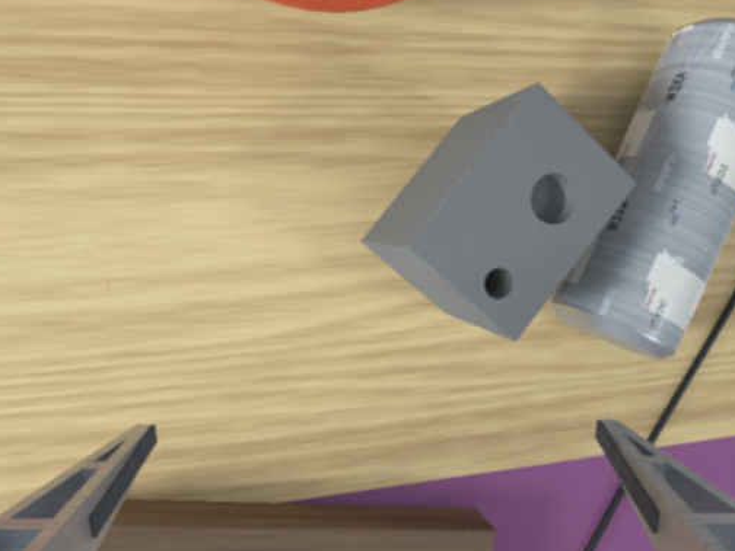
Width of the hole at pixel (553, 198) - 1.7 cm
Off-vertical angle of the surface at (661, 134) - 28 degrees
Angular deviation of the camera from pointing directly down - 14 degrees
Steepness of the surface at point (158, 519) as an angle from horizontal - 89 degrees
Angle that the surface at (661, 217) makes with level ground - 34 degrees
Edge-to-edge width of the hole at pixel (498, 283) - 1.0 cm
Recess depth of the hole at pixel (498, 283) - 1.9 cm
